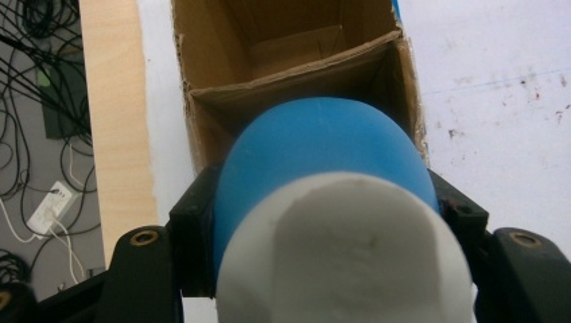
[request] Range to the cardboard divider at x=290, y=77?
a: 0.466 m
b: 0.199 m
c: 0.305 m
d: 0.130 m
[reply] d
[request] Does point x=454, y=179 fall at a range of less than 0.1 m from the camera?
a: No
b: Yes
[reply] a
[request] How much distance lies between point x=422, y=18 and the cardboard divider at x=290, y=77, point to point?
a: 0.336 m
b: 0.220 m
[reply] b
